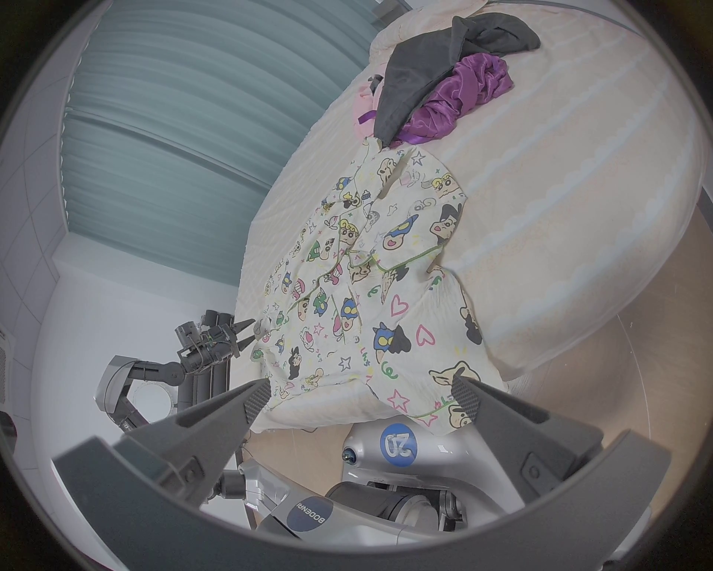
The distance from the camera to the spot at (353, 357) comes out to twenty-five centimetres.
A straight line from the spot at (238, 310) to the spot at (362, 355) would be ninety-seven centimetres long.
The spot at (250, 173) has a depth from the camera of one hundred forty centimetres.
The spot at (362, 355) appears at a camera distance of twenty-four centimetres.
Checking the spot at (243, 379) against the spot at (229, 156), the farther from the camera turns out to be the spot at (229, 156).
